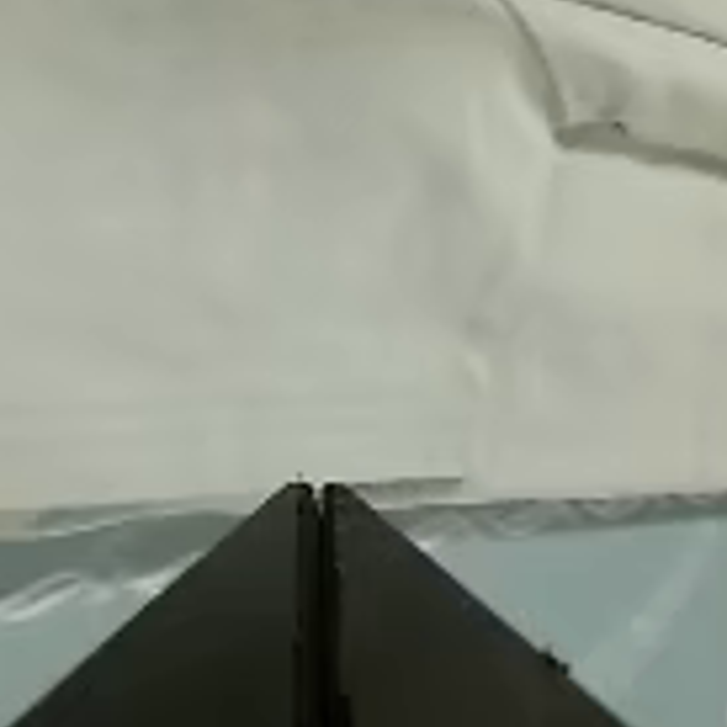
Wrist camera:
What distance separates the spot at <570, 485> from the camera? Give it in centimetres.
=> 36.3
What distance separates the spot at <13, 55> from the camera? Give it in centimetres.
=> 27.7
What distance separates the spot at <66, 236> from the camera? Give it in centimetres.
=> 28.4
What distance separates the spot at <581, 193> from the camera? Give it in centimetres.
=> 36.4
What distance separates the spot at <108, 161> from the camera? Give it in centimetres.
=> 28.9
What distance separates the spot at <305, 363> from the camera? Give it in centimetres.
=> 31.7
